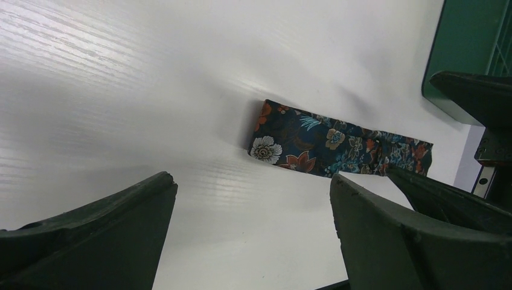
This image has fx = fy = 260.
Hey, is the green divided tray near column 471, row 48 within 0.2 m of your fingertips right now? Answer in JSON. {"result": false}
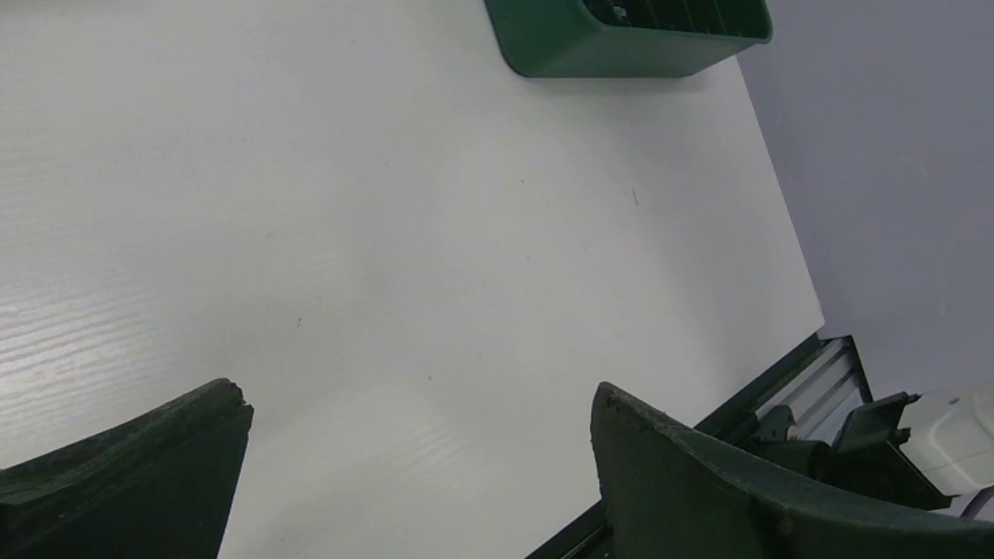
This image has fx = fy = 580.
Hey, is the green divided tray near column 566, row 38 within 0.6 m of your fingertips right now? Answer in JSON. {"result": true}
